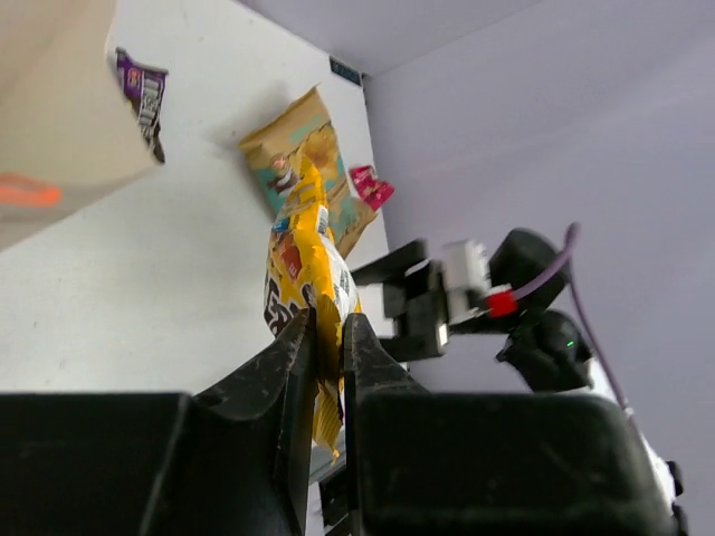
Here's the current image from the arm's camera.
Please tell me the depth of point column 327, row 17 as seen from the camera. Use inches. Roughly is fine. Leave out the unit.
30
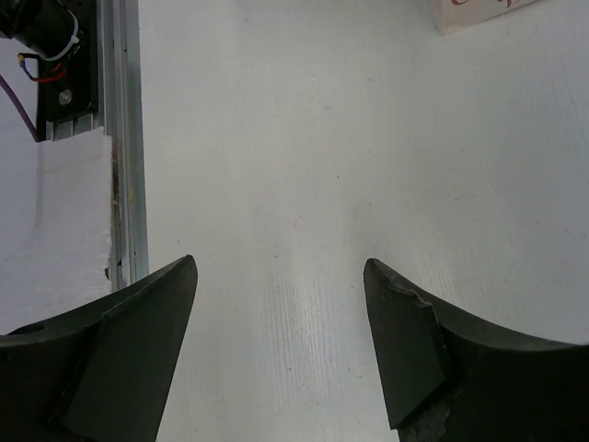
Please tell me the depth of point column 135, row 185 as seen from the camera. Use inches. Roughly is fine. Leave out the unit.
15
